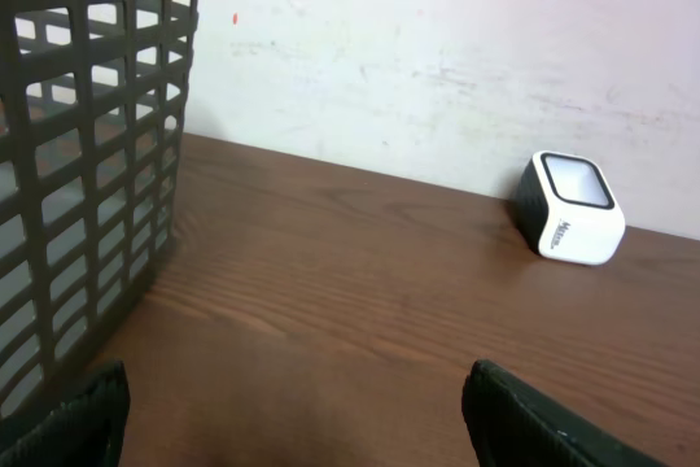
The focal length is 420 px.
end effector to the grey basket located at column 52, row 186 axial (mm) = 90
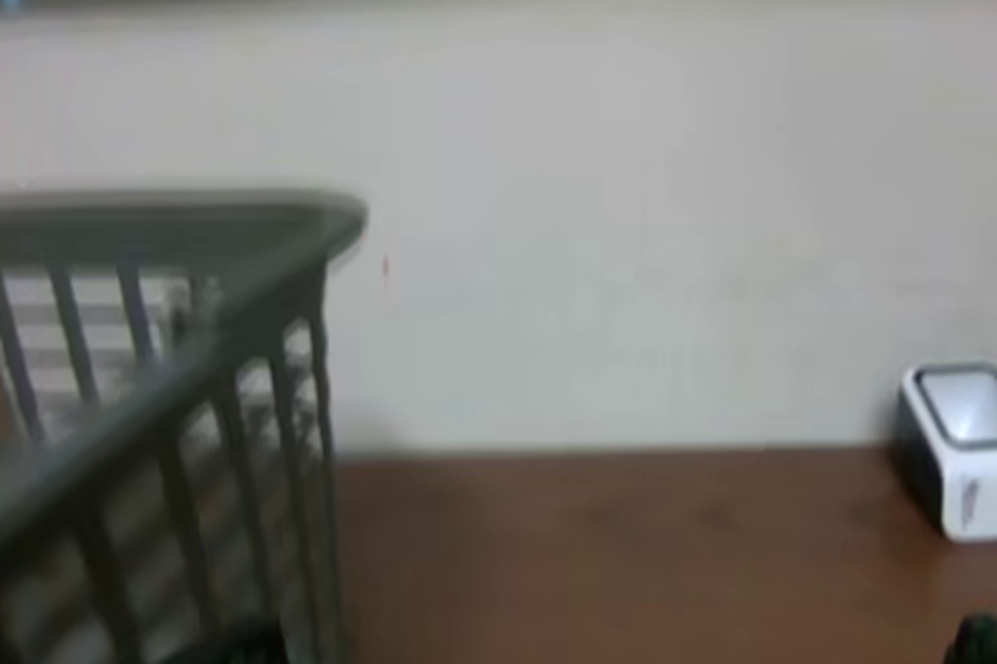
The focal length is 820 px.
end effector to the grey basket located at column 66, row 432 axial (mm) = 81
